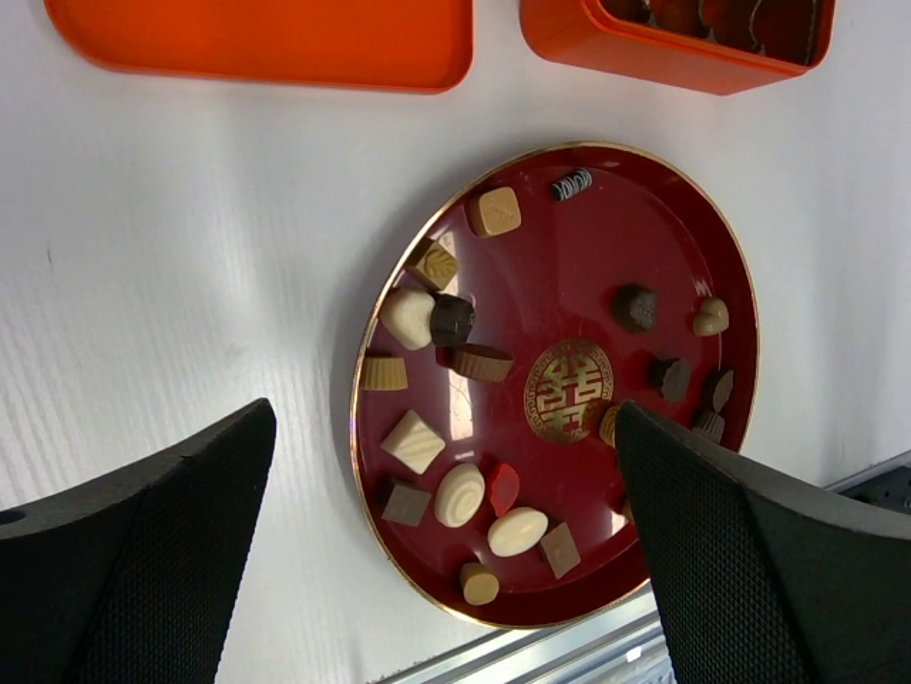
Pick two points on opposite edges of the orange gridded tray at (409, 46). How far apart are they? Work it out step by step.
True size ≈ 18.1 cm
Edge pixels: (71, 46), (471, 46)
Apparent size = 471 - 71 = 400 px
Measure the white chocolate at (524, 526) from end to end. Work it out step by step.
True size ≈ 3.8 cm
Edge pixels: (492, 548), (543, 514)
Apparent size = √((543 - 492)² + (548 - 514)²) = 61 px
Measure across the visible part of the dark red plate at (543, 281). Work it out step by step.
True size ≈ 29.2 cm
Edge pixels: (410, 580), (690, 182)
Apparent size = √((690 - 410)² + (580 - 182)²) = 487 px
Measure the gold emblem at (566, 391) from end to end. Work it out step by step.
True size ≈ 6.8 cm
Edge pixels: (545, 437), (590, 342)
Apparent size = √((590 - 545)² + (437 - 342)²) = 105 px
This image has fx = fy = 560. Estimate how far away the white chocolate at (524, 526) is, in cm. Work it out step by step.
Distance = focal length · true size / apparent size = 560 · 3.8 / 61 = 34.9 cm
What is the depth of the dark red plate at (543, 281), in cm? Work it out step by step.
Distance = focal length · true size / apparent size = 560 · 29.2 / 487 = 33.6 cm
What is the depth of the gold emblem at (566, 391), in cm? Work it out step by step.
Distance = focal length · true size / apparent size = 560 · 6.8 / 105 = 36.3 cm
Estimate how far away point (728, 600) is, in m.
0.091
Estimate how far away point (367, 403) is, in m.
0.301
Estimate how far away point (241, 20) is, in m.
0.250
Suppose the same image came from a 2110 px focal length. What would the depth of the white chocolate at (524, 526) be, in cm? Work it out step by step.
Distance = focal length · true size / apparent size = 2110 · 3.8 / 61 = 131.4 cm
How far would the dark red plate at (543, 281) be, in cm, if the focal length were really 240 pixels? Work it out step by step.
Distance = focal length · true size / apparent size = 240 · 29.2 / 487 = 14.4 cm
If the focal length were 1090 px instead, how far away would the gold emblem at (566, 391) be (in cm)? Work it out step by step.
Distance = focal length · true size / apparent size = 1090 · 6.8 / 105 = 70.6 cm
